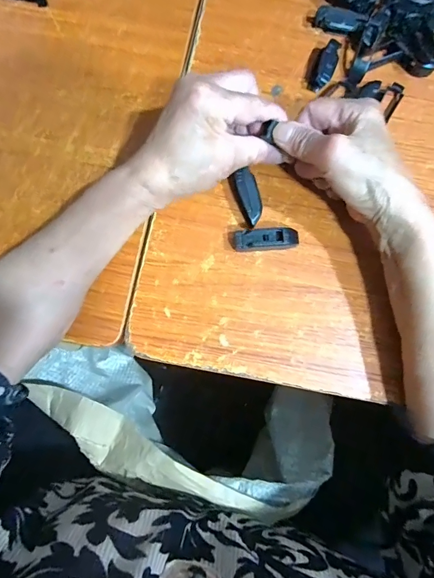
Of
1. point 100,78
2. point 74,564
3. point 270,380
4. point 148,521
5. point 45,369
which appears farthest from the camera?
point 45,369

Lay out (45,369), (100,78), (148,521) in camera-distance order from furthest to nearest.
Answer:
(45,369)
(100,78)
(148,521)

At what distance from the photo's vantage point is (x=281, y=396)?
431mm

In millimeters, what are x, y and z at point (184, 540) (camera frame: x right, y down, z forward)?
(-21, 168, 266)

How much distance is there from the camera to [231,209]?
0.339 m

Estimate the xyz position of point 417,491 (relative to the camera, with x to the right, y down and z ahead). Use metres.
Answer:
(0.147, 0.148, 0.284)

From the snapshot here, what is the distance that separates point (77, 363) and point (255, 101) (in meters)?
0.339

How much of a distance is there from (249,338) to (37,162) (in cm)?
24.9

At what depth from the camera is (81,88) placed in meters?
0.362

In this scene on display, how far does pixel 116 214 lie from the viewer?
28.9 centimetres

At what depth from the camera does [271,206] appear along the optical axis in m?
0.340

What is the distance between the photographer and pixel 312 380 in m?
0.322

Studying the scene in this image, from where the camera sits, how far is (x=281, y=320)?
0.326 meters

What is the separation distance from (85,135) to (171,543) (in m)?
0.334

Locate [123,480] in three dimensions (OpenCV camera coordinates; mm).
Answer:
(-83, 169, 351)

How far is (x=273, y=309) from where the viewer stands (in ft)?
1.073

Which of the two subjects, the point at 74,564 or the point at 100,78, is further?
the point at 100,78

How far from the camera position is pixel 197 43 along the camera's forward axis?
36.3 centimetres

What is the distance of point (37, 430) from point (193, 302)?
0.671 feet

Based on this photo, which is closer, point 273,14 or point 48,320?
point 48,320

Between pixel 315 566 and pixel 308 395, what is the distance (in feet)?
0.578

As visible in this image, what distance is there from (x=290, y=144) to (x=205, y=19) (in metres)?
0.186

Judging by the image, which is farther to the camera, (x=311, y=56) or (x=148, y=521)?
(x=311, y=56)
